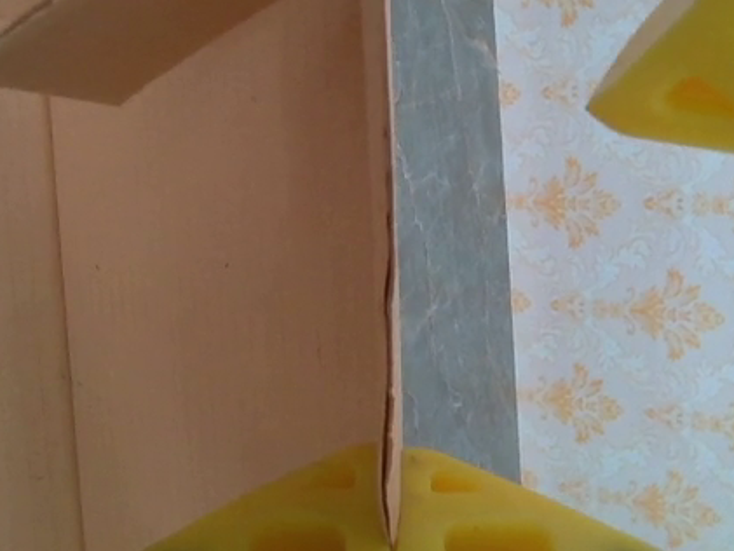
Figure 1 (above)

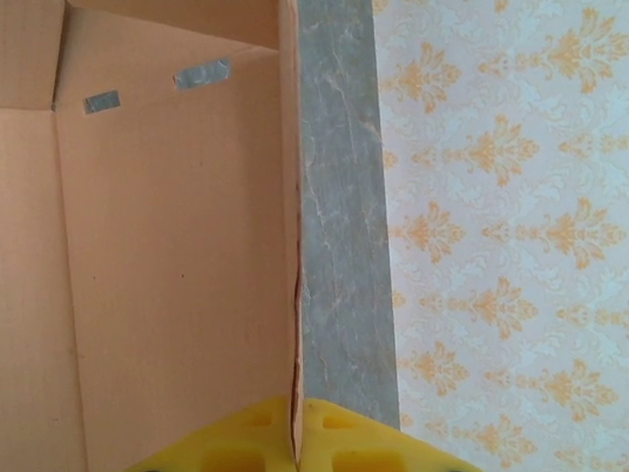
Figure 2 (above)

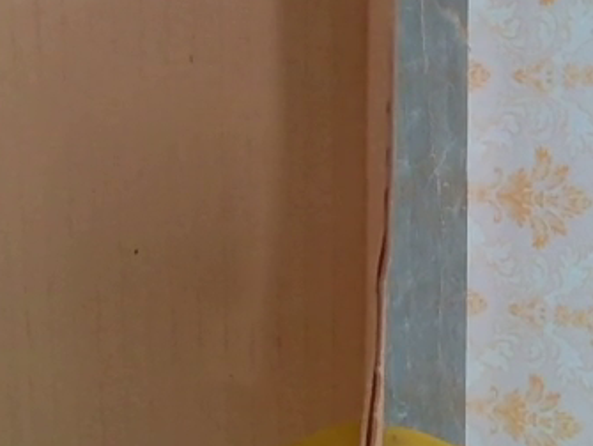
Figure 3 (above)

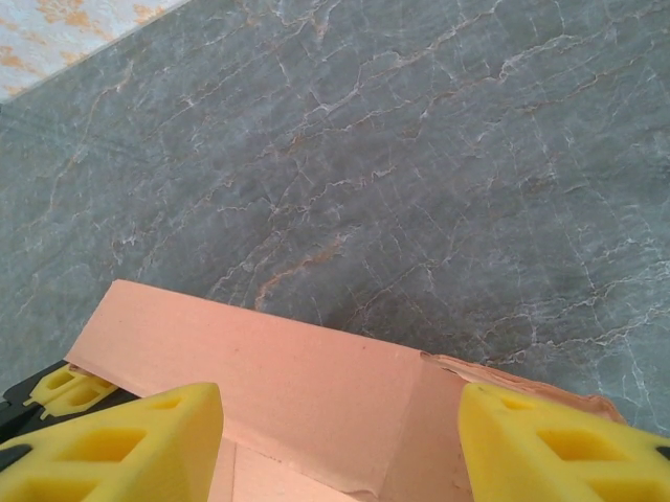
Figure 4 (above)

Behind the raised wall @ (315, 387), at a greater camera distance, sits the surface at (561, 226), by 10.0 cm.
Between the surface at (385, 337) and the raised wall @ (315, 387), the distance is 14.6 cm.
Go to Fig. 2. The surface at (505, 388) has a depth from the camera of 44.5 cm.
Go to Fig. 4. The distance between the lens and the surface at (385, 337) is 24.9 cm.
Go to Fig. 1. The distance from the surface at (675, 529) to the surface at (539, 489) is 9.6 cm.
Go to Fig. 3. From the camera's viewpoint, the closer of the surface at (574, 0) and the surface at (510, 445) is the surface at (574, 0).
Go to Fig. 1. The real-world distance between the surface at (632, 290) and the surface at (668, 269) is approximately 2.7 cm.
